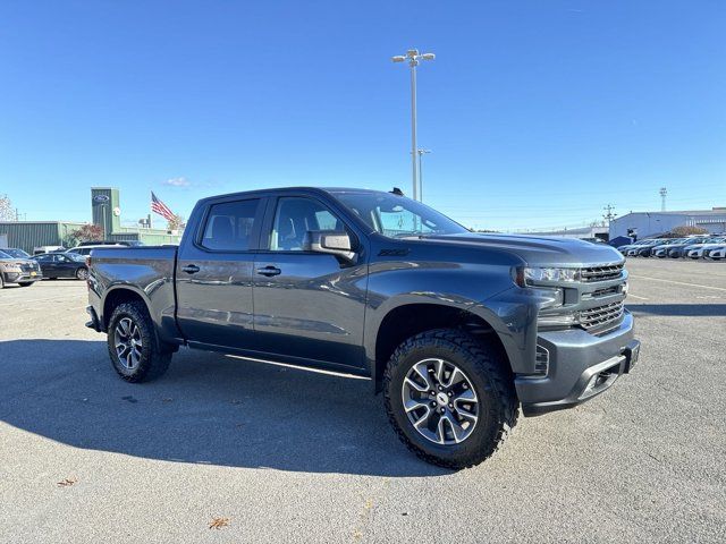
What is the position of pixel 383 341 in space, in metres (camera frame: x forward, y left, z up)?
(4.06, -0.16, -0.52)

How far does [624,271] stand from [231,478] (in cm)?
319

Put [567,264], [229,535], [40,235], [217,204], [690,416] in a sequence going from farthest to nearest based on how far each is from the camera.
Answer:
[40,235]
[217,204]
[690,416]
[567,264]
[229,535]

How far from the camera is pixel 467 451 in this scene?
3.53m

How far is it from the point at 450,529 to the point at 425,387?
3.37 feet

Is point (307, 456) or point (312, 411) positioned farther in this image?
point (312, 411)

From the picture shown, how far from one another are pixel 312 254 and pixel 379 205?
77cm

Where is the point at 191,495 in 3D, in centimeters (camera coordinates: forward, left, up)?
(329, 104, -136)

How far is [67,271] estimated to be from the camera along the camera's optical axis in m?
23.8

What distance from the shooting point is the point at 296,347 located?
4469 millimetres

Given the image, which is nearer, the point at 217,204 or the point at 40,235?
the point at 217,204

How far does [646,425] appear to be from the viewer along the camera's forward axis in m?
4.33

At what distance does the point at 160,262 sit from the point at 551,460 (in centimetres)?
413

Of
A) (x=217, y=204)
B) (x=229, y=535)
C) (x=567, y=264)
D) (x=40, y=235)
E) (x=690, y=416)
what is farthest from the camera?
(x=40, y=235)

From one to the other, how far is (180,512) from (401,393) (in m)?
1.57

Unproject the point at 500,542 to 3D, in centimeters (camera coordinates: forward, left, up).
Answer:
(276, -70, -137)

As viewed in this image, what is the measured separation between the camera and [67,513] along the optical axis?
3102mm

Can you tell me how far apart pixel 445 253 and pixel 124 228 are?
6837cm

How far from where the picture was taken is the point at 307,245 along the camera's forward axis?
395cm

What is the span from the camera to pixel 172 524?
2.98 metres

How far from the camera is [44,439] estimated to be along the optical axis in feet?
14.0

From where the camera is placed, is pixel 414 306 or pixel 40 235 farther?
pixel 40 235

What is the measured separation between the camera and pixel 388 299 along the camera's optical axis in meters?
3.84
